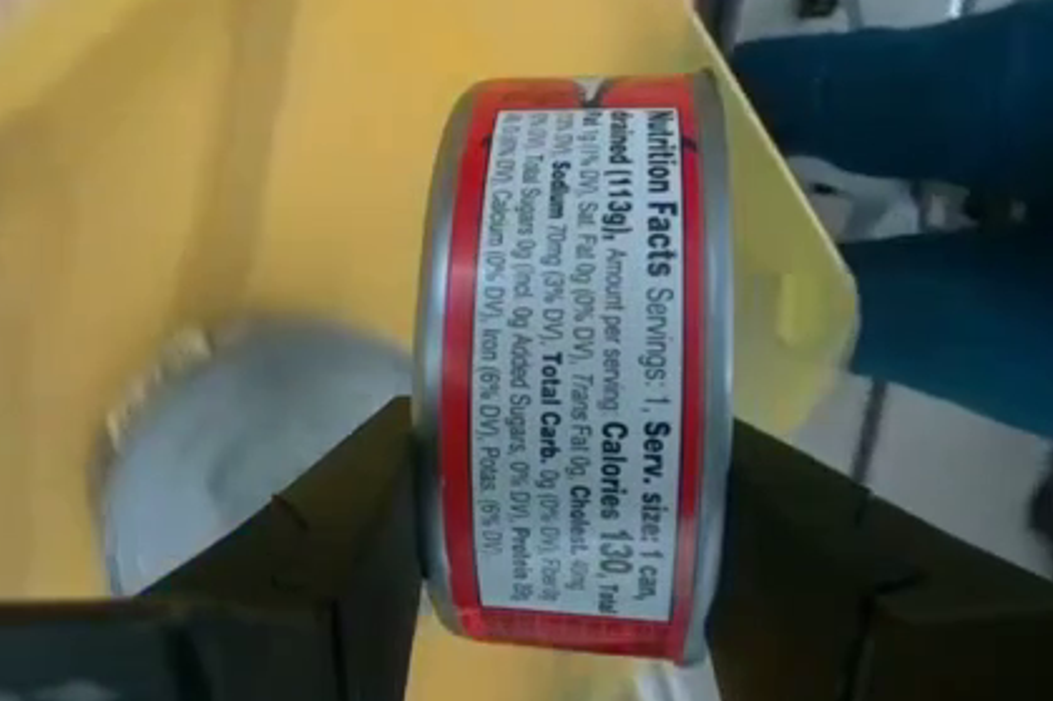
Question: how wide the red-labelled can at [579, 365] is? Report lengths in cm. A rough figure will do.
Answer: 3 centimetres

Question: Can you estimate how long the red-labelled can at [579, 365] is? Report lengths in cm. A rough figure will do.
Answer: 7 centimetres

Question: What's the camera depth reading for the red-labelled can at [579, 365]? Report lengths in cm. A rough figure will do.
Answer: 9 centimetres

